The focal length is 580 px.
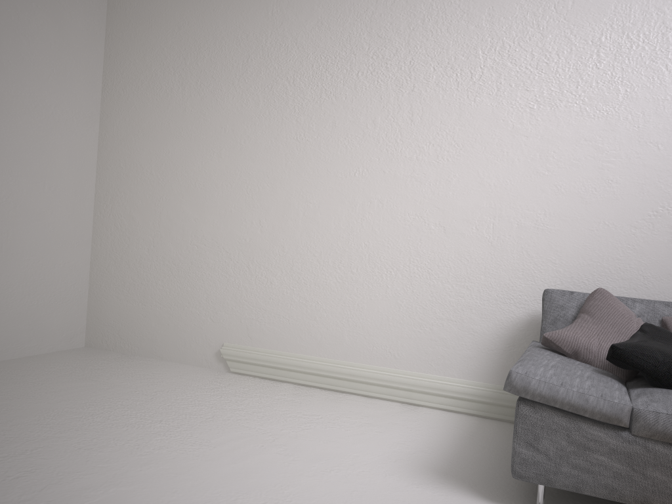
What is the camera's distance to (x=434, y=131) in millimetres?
3382

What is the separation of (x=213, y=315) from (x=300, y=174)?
1.13 metres

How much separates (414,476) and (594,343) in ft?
3.10

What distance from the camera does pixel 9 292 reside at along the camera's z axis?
3.77 meters

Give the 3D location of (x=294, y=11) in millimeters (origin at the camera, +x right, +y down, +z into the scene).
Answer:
(-414, -1550, 3736)

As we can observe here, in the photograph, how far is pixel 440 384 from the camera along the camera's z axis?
3.32 meters

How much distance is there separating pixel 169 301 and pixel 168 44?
71.5 inches

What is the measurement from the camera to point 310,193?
3678mm

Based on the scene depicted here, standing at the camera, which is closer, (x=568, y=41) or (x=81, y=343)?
(x=568, y=41)

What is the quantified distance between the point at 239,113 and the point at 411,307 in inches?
68.4

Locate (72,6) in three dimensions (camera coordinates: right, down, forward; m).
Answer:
(-2.00, -1.72, 4.05)

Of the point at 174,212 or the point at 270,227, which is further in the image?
the point at 174,212

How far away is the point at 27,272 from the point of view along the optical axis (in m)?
3.88

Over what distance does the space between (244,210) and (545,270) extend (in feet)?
6.38

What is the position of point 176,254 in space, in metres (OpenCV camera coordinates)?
(-1.27, 0.01, 4.06)

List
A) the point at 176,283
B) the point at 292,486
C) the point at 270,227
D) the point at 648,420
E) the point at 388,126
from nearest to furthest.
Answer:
the point at 648,420 < the point at 292,486 < the point at 388,126 < the point at 270,227 < the point at 176,283

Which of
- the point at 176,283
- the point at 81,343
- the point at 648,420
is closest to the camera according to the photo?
the point at 648,420

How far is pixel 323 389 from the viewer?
11.9ft

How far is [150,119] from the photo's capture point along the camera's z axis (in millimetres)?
4161

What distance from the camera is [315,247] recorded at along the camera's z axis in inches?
144

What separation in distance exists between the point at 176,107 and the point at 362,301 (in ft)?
6.33

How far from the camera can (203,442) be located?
100 inches
